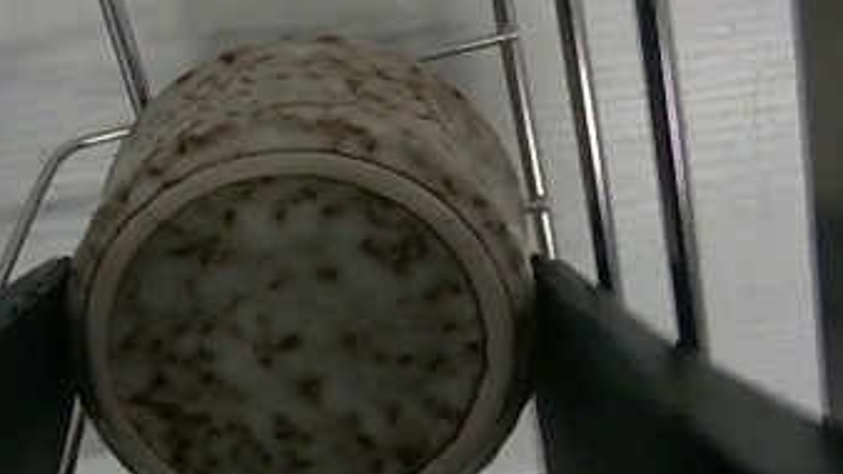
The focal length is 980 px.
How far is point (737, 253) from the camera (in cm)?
19.6
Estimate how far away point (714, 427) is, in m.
0.078
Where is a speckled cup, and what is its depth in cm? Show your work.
Location: (300, 295)
Opposite edges: (80, 312), (527, 269)
Apparent span = sqrt((527 - 80)**2 + (312 - 269)**2) = 449 px
Real span ~ 5.9 cm
Depth = focal length * real span / apparent span = 980 * 5.9 / 449 = 12.9 cm
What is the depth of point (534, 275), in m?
0.134
